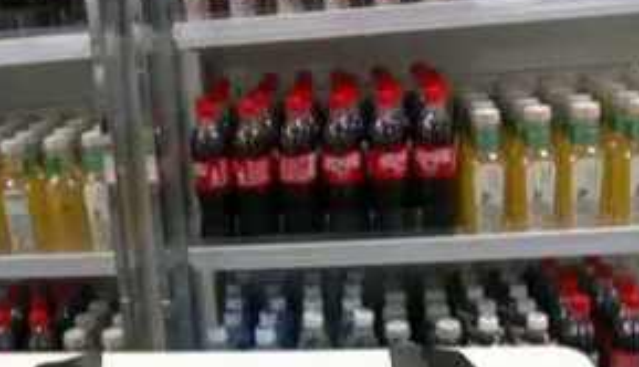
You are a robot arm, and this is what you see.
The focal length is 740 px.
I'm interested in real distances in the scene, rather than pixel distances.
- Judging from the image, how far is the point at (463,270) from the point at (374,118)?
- around 38.4 cm
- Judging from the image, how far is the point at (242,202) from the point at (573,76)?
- around 66.3 cm
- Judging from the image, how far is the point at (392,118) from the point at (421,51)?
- around 34.6 cm
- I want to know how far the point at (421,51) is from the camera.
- around 145.7 cm
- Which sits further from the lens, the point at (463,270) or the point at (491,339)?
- the point at (463,270)
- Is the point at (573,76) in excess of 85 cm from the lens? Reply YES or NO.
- YES
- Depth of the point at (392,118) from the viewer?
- around 115.8 cm
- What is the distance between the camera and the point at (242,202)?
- around 119.1 cm
